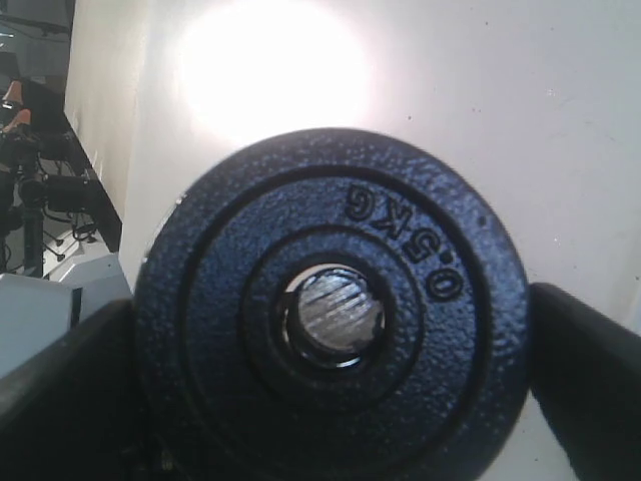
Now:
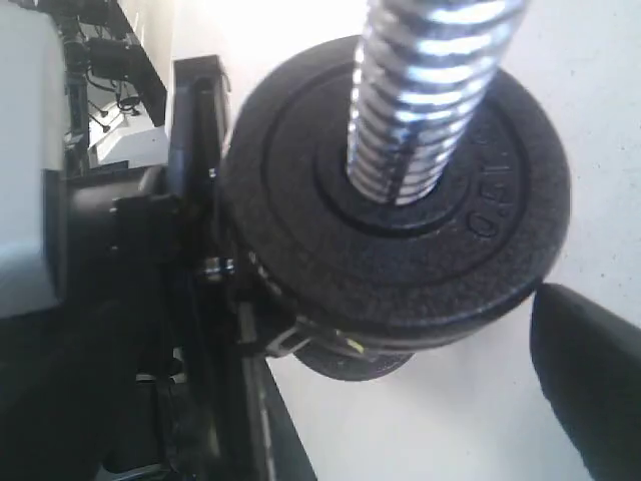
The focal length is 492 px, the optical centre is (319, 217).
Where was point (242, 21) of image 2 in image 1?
[189, 155]
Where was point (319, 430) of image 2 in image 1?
out of view
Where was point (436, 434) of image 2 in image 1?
out of view
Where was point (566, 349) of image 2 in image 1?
on the gripper
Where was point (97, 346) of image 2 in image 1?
on the gripper
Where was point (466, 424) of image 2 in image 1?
out of view
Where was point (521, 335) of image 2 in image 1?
on the gripper
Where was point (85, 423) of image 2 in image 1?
on the gripper
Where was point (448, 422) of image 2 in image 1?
out of view
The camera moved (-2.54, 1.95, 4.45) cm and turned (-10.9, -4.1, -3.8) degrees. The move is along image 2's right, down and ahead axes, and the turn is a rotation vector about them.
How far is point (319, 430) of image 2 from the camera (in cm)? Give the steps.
Same point in image 1: out of view, so can't triangulate
Depth ~ 42.8 cm
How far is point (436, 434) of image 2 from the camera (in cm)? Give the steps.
Same point in image 1: out of view, so can't triangulate
Depth ~ 30.5 cm
